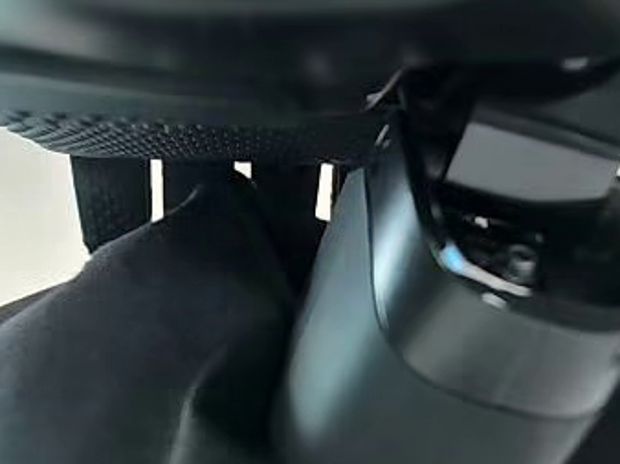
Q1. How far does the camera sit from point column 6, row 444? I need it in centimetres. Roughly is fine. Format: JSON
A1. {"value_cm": 8}

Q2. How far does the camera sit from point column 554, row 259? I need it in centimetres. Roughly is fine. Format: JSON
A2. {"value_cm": 7}

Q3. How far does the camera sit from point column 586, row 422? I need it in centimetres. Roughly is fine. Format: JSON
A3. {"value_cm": 7}

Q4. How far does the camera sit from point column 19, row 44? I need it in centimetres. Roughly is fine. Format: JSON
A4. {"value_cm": 5}

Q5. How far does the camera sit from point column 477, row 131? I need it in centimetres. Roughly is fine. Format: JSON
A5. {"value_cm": 6}

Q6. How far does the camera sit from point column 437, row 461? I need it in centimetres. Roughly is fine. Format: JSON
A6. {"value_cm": 7}

